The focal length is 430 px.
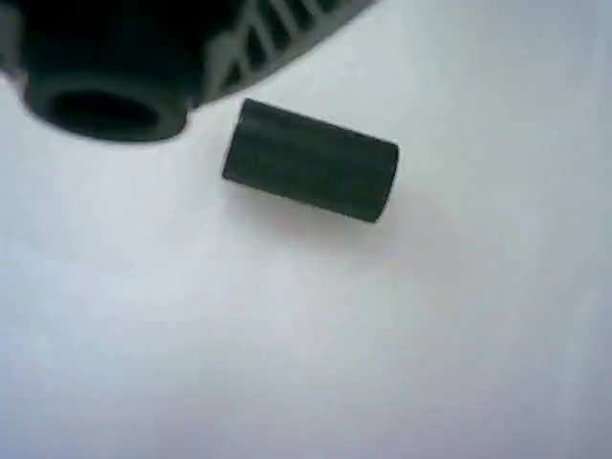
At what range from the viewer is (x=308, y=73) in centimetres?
20.6

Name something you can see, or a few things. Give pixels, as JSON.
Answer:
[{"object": "black sleeve", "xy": [106, 96]}]

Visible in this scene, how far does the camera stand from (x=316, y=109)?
0.21 meters

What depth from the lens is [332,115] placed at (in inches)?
8.26

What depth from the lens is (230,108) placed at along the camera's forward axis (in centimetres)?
20.8
